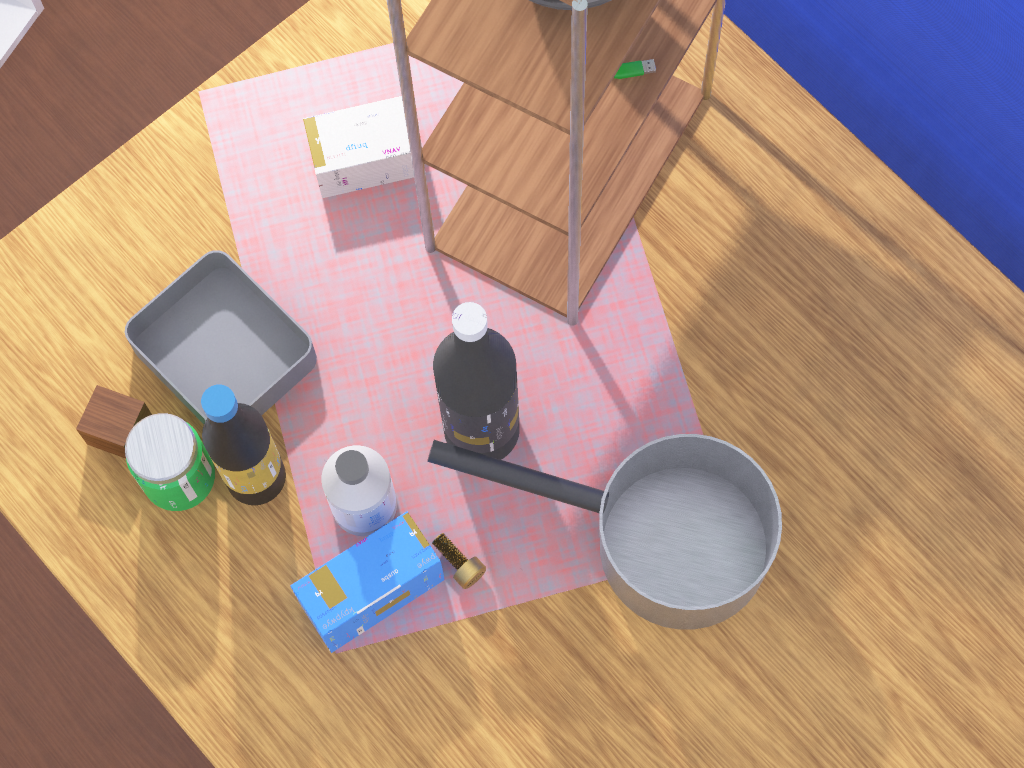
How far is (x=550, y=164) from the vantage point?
181.2cm

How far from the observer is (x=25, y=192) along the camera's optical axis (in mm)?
3083

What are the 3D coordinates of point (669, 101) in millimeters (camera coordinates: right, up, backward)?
(166, 298, -2060)

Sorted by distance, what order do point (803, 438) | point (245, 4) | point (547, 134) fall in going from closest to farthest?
point (547, 134), point (803, 438), point (245, 4)

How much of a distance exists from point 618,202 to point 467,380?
36.8cm

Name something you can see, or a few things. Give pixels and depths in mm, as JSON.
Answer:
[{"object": "bolt", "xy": [460, 562], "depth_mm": 1884}, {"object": "block", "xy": [110, 420], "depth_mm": 1911}]

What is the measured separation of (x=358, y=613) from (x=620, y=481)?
0.920 ft

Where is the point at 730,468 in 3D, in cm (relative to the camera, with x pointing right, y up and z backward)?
(21.2, -8.2, -189.0)

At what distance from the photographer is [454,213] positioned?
2022mm

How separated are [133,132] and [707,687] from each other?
5.363ft

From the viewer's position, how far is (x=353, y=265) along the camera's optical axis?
2014 mm

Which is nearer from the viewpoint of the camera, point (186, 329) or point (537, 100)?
point (537, 100)

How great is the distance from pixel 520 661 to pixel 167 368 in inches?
18.37

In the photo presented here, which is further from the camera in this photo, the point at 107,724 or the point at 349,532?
the point at 107,724

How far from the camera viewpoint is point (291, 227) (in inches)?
79.91

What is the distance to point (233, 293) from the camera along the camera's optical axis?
200.3cm

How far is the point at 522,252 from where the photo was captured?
6.580 ft

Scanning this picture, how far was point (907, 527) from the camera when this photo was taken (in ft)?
6.263
